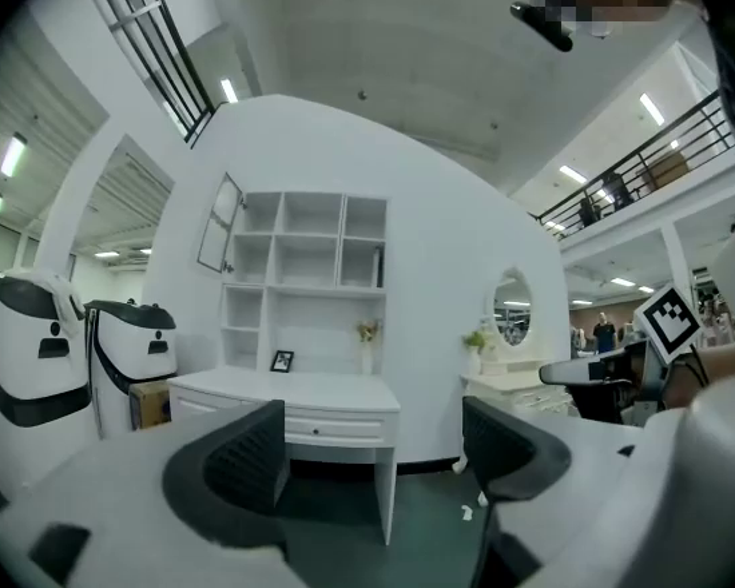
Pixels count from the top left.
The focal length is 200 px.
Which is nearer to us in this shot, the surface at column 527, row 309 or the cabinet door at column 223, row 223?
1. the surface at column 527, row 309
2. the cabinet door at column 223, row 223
2

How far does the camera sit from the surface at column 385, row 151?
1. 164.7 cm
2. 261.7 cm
1

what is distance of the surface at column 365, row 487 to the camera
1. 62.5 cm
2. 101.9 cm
2

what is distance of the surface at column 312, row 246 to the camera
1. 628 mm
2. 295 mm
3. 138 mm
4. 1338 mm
4

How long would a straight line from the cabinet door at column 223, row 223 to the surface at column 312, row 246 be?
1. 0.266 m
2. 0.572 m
2

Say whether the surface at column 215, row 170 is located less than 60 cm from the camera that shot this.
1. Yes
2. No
2

